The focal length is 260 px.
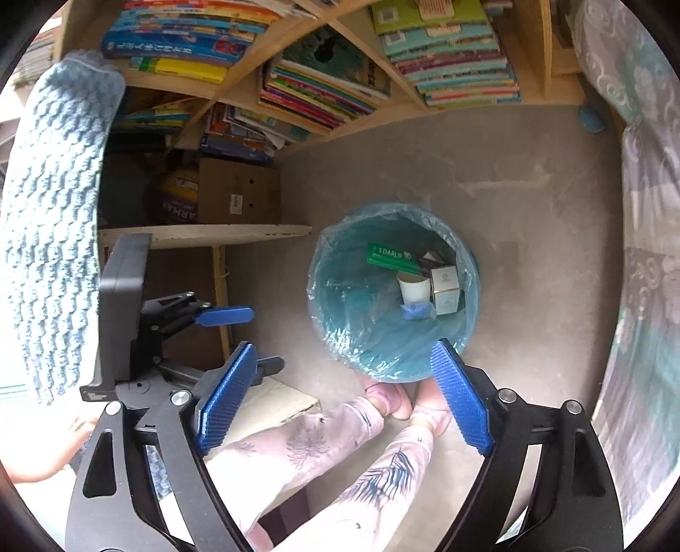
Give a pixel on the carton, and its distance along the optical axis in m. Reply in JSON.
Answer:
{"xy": [445, 289], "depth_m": 0.409}

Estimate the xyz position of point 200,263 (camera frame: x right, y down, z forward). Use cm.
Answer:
(-53.4, -4.8, 87.0)

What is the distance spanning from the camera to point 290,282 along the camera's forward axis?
76.0cm

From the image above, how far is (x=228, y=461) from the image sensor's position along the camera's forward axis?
281mm

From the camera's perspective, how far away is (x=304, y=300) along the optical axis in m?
0.736

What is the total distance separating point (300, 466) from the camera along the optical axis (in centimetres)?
31.9

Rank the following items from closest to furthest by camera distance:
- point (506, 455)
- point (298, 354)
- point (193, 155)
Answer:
point (506, 455)
point (193, 155)
point (298, 354)

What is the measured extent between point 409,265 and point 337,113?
1.271 ft

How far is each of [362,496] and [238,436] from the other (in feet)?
1.457

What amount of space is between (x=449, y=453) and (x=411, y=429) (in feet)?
0.644

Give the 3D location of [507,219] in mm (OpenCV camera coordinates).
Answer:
(299, -104, 399)

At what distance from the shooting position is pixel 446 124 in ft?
1.424

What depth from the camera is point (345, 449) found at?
0.384m

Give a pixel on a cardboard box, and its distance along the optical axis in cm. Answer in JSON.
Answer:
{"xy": [238, 191], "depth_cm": 63.2}

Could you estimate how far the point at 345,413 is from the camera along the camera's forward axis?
456 millimetres

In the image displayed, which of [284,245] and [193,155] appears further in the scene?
[284,245]

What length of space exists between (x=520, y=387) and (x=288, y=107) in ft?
2.474

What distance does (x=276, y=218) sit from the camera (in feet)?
2.411

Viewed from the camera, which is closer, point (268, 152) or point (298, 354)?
point (268, 152)
